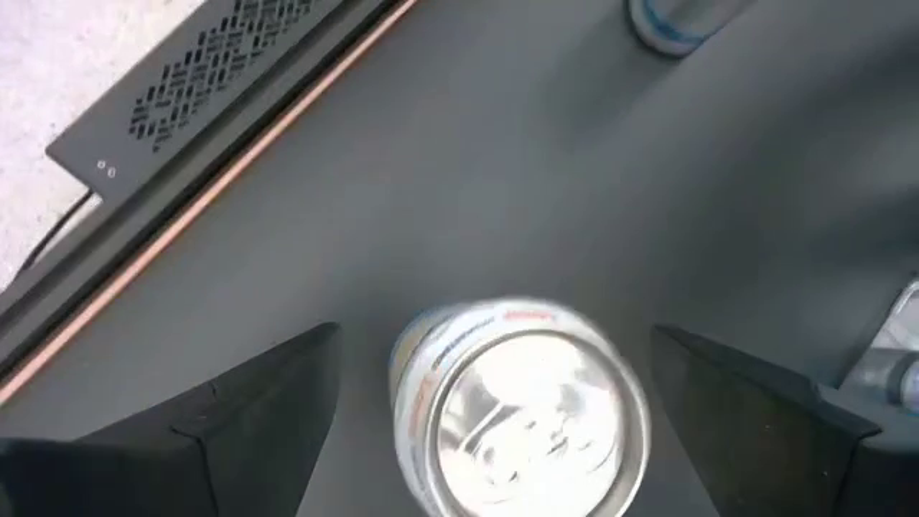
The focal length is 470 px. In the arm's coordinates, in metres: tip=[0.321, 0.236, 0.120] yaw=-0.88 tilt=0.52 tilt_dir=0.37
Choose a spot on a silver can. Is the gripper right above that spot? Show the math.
Silver can: pixel (521, 418)
Spot straight below the gripper: (506, 344)
Offset right in the picture ≈ 0.004 m
Offset up in the picture ≈ -0.017 m
Picture right, in the arm's axes = (cos(yaw), sin(yaw)) = (cos(-0.88), sin(-0.88)) = (0.637, -0.771)
Picture up, in the arm's axes = (-sin(yaw), cos(yaw)) = (0.771, 0.637)
Move = offset right × picture right + offset up × picture up = 0.004 × (0.637, -0.771) + (-0.017) × (0.771, 0.637) = (-0.011, -0.014) m
Target = tip + move = (0.321, 0.236) + (-0.011, -0.014) = (0.310, 0.222) m
Distance to move = √((-0.011)² + (-0.014)²) = 0.018 m
Lined up (within 0.02 m)? 0.018 < 0.02, so yes
